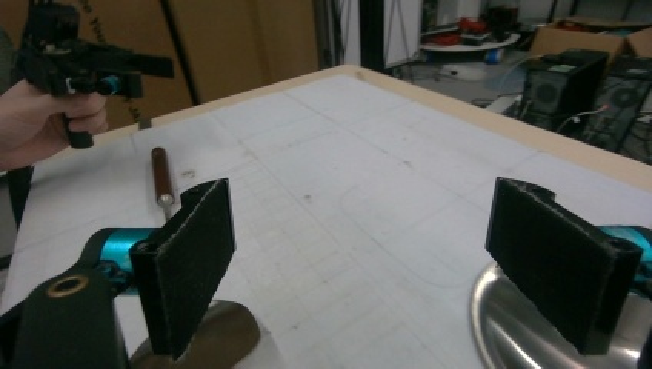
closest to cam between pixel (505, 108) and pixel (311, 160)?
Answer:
Pixel (311, 160)
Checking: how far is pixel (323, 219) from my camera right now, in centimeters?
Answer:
30.7 centimetres
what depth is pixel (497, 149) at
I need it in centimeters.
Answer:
37.6 centimetres
